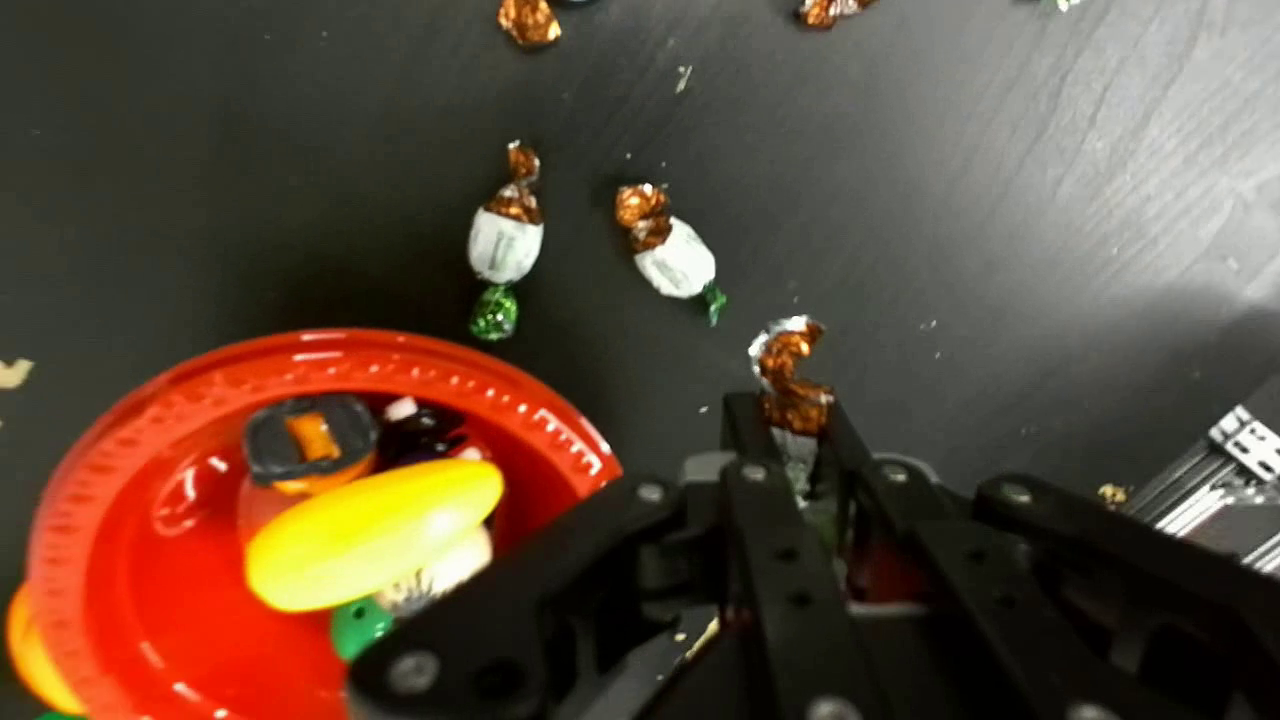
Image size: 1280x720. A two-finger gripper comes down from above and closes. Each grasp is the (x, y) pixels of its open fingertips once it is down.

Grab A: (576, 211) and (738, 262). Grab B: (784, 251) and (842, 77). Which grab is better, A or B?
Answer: A

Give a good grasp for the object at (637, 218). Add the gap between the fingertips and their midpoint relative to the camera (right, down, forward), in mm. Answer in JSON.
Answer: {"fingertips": [[606, 276], [709, 193]], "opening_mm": 43, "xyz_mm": [4, -41, 239]}

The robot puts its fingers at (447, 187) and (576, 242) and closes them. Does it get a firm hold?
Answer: Yes

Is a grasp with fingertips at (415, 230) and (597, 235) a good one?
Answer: Yes

